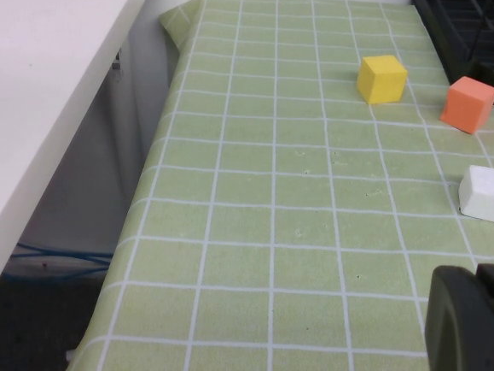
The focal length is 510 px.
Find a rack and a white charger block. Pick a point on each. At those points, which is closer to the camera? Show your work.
Rack: pixel (469, 52), depth ≈ 57.8 cm
White charger block: pixel (486, 187), depth ≈ 40.8 cm
Compare the depths: 40.8 < 57.8
Closer: white charger block
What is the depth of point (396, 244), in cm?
39.6
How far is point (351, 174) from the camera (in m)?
0.46
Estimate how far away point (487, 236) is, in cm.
40.7
